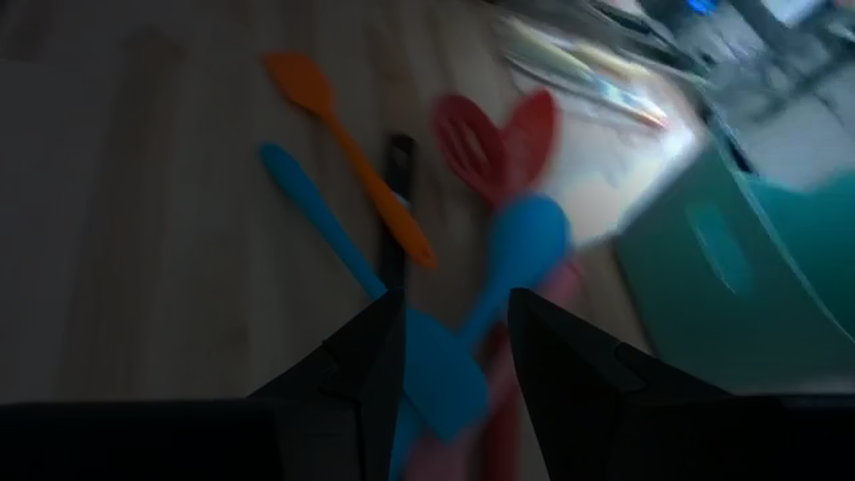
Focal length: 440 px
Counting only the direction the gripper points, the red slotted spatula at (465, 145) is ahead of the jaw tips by 22.9 centimetres.
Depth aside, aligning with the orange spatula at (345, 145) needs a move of 6.5 centimetres to the left and 1.1 centimetres up.
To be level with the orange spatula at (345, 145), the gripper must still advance 20.7 centimetres.
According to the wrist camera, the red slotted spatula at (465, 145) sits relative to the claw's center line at 0.8 centimetres up.
